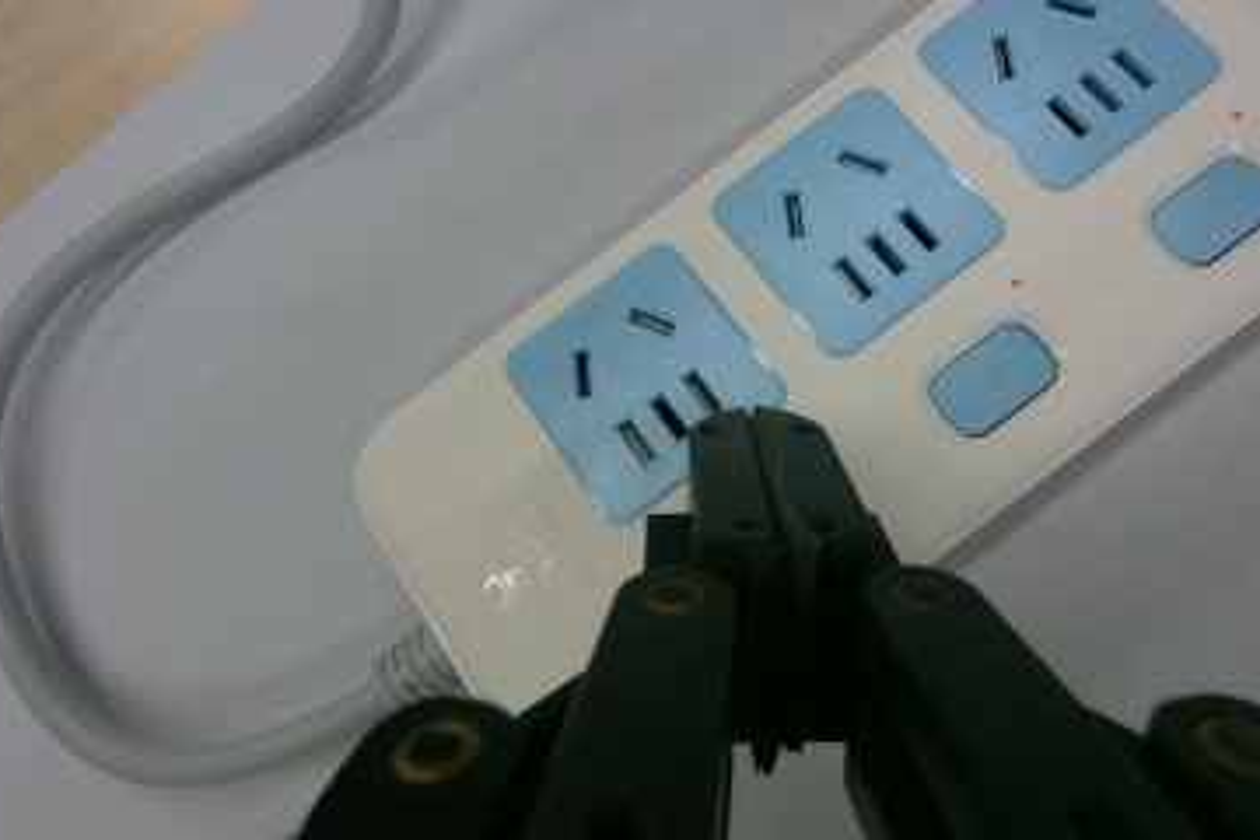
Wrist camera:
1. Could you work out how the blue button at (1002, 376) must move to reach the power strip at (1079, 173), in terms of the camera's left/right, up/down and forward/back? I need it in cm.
Right: 1.4 centimeters, then up: 3.2 centimeters, then forward: 0.4 centimeters
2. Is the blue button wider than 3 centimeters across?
No
